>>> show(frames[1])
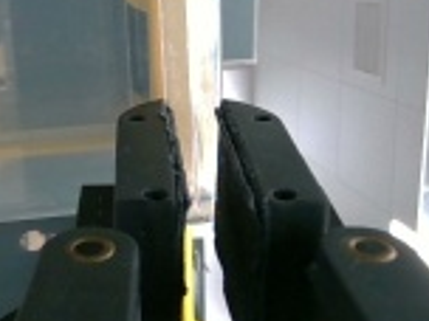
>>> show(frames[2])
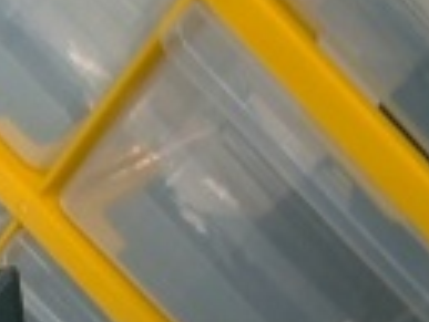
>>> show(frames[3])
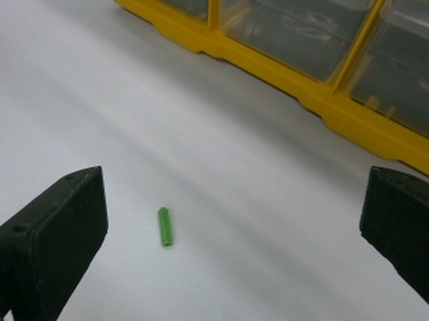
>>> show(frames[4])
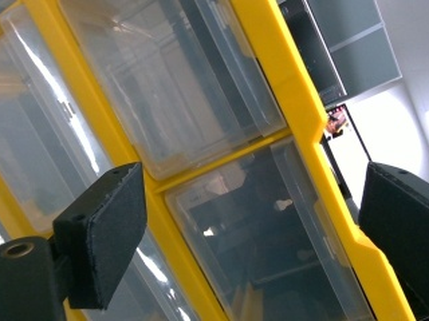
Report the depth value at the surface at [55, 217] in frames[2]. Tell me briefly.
The camera is 229 millimeters from the surface at [55, 217] in frames[2].
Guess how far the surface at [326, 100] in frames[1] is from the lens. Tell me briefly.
It's about 2832 millimeters away.
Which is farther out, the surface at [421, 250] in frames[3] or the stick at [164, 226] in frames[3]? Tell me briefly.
The stick at [164, 226] in frames[3], by depth.
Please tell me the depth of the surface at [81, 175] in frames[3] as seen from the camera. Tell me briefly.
It's about 84 millimeters away.
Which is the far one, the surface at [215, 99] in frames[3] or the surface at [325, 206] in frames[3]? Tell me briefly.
That would be the surface at [215, 99] in frames[3].
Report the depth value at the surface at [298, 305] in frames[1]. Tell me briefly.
I'd estimate 81 millimeters.
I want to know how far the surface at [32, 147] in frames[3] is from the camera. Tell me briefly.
Depth: 217 millimeters.
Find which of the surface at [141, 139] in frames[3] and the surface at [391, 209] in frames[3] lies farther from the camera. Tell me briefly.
The farther one is the surface at [141, 139] in frames[3].
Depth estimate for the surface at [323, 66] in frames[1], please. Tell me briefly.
The surface at [323, 66] in frames[1] sits about 2785 millimeters away.
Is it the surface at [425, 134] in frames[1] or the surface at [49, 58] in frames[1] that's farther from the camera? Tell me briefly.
The surface at [425, 134] in frames[1], I'd say.
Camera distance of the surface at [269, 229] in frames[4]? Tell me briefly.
Around 159 millimeters.
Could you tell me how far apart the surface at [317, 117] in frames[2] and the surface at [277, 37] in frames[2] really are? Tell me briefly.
Roughly 22 millimeters.
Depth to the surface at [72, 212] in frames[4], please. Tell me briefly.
The camera is 69 millimeters from the surface at [72, 212] in frames[4].
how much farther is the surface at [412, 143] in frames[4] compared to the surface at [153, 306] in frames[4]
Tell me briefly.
Depth difference is 2985 millimeters.
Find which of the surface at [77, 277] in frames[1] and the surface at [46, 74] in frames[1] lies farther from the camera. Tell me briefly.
The farther one is the surface at [46, 74] in frames[1].
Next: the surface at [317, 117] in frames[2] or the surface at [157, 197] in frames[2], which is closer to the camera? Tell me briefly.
The surface at [317, 117] in frames[2], it seems.
